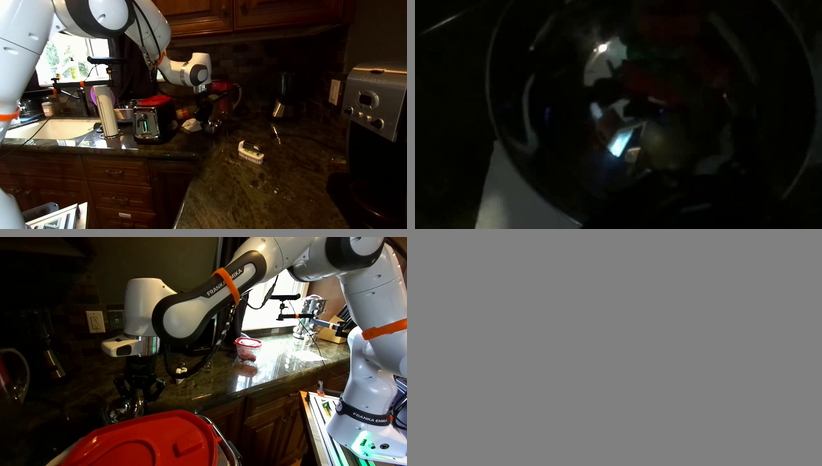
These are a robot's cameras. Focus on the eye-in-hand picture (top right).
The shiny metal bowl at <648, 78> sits 21.2 centimetres from the camera.
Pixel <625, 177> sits 20.4 centimetres from the camera.
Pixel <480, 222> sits 31.6 centimetres from the camera.
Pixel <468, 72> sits 26.6 centimetres from the camera.
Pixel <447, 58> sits 26.5 centimetres from the camera.
